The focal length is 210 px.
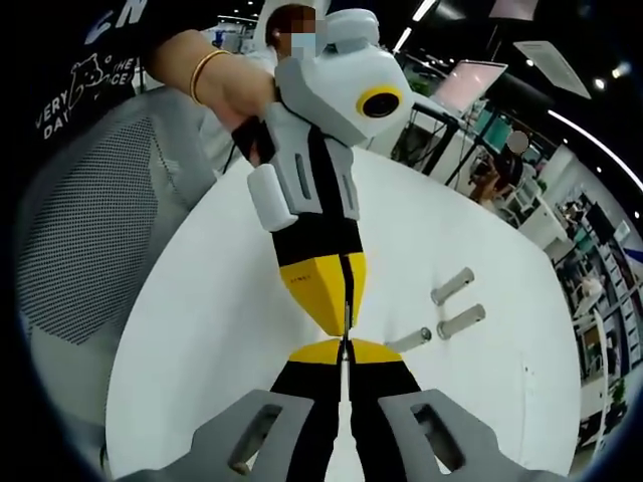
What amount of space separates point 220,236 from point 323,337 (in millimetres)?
160

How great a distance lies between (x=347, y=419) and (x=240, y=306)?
146mm

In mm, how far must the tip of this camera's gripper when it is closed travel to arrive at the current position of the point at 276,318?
87

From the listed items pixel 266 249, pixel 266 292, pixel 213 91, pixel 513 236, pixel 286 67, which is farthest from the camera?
pixel 513 236

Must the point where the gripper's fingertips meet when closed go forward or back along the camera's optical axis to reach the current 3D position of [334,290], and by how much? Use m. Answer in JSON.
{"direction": "back", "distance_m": 0.023}

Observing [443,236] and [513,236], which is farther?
[513,236]

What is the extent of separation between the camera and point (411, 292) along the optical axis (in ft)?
0.841

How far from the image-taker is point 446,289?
24.1 centimetres

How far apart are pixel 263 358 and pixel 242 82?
21.7 centimetres

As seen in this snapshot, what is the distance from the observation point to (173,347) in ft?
0.438

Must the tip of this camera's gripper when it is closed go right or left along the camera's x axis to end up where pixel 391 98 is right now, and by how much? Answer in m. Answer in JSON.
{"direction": "right", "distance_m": 0.028}

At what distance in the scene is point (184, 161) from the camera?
229mm

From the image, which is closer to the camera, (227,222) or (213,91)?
(213,91)

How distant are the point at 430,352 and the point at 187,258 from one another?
11.58 inches

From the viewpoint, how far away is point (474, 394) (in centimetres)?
18.1

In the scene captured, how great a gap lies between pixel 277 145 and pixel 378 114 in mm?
64

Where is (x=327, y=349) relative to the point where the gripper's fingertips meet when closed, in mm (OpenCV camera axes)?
(-8, -9, -28)

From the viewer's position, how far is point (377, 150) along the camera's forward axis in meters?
1.852

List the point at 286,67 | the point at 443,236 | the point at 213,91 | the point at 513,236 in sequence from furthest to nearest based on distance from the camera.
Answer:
the point at 513,236 > the point at 443,236 > the point at 213,91 > the point at 286,67

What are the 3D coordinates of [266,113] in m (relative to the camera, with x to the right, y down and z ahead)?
(-0.036, -0.070, 0.094)

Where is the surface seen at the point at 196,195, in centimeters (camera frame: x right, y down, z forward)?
(-20.5, -7.4, 26.1)

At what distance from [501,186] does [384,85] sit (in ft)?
7.649

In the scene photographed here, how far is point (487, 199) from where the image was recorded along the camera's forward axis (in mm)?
1799

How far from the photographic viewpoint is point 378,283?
0.819 ft

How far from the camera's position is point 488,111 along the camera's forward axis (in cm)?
112.3

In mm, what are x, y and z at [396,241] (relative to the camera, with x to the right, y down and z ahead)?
(91, -5, 307)
